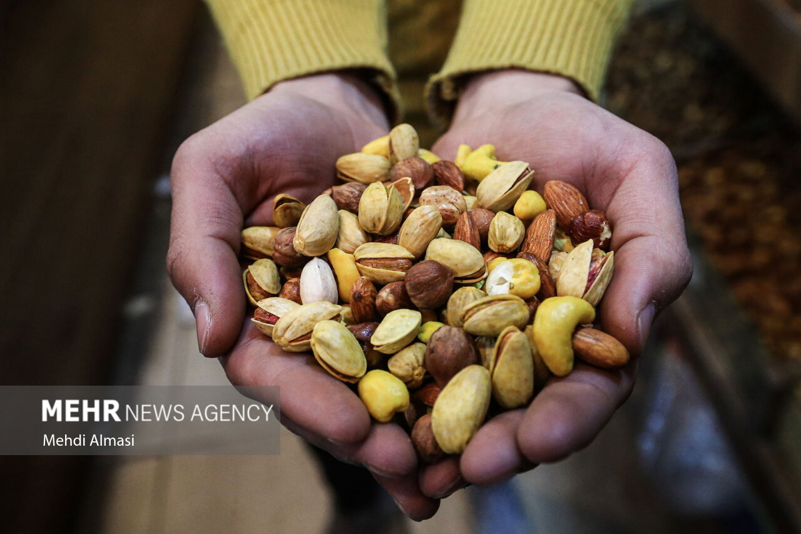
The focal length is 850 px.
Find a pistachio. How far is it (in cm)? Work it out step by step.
Location: (460, 409)
Opposite edges: (443, 451), (480, 365)
Size in the image = √((480 − 443)² + (451 − 365)²) = 94 px
Actual size ≈ 2.6 cm
Distance from the camera = focal length × actual size / size in the image = 850 × 2.6 / 94 = 23.5 cm
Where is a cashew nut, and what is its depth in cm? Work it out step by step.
Location: (559, 330)
Opposite edges: (551, 370), (568, 297)
Size in the image = √((568 − 551)² + (370 − 297)²) = 75 px
Actual size ≈ 2.1 cm
Distance from the camera = focal length × actual size / size in the image = 850 × 2.1 / 75 = 23.8 cm
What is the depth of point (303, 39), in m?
0.35
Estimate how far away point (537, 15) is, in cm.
35.1
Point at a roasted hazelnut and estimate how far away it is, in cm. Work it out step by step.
Location: (429, 284)
Opposite edges: (423, 308), (434, 261)
Size in the image = √((434 − 423)² + (308 − 261)²) = 48 px
Actual size ≈ 1.5 cm
Distance from the camera = focal length × actual size / size in the image = 850 × 1.5 / 48 = 26.6 cm
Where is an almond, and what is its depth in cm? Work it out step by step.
Location: (599, 349)
Opposite edges: (572, 337), (628, 362)
Size in the image = √((628 − 572)² + (362 − 337)²) = 61 px
Actual size ≈ 1.7 cm
Distance from the camera = focal length × actual size / size in the image = 850 × 1.7 / 61 = 23.7 cm
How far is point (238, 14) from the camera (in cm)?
35.7
